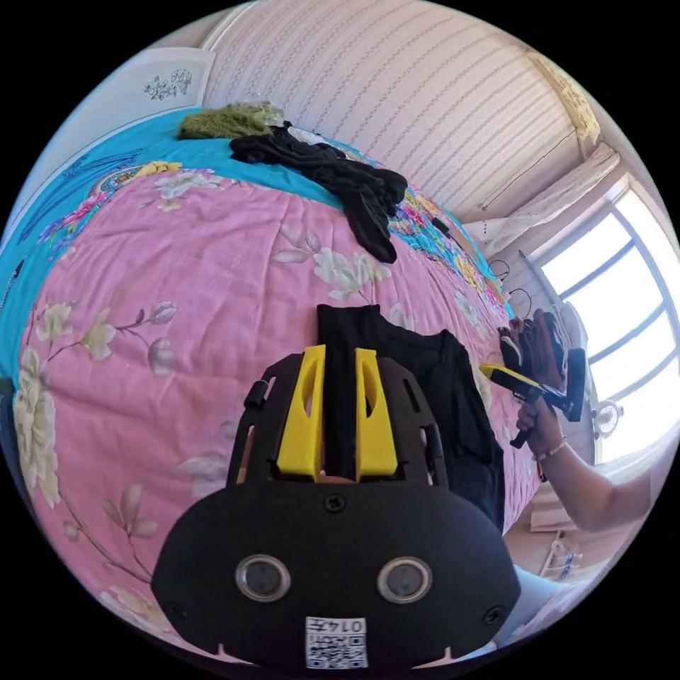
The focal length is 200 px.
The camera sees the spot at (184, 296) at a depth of 19 centimeters.
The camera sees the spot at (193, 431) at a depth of 15 centimeters.
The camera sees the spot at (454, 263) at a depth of 81 centimeters.
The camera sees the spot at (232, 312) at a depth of 22 centimeters.
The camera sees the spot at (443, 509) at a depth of 4 centimeters.
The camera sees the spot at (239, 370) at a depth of 20 centimeters.
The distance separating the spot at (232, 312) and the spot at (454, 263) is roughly 96 centimeters.
